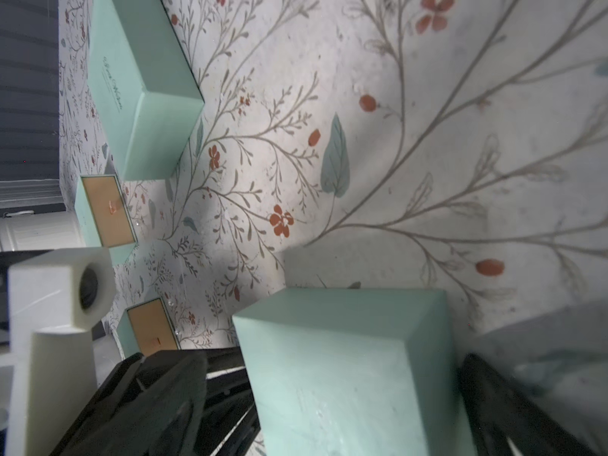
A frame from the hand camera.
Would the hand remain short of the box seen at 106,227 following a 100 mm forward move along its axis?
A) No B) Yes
B
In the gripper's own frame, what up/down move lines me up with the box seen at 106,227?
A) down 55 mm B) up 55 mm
A
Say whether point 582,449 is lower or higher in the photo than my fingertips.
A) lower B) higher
A
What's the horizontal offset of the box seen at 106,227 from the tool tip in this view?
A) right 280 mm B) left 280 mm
B
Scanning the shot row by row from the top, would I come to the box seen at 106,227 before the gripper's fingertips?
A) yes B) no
A
